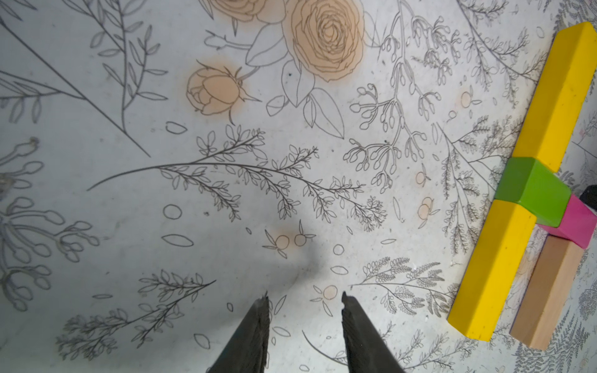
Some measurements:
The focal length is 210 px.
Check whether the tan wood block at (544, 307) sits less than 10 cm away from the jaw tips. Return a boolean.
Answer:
False
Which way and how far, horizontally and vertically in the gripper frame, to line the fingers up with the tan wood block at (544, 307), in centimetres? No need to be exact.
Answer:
20 right and 7 down
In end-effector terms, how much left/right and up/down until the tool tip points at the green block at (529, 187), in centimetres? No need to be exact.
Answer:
15 right and 2 up
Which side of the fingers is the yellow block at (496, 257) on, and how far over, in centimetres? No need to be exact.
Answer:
13 right
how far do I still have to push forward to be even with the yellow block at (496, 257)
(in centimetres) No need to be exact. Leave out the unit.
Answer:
4
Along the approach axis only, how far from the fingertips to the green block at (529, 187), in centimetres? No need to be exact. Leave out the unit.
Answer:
6
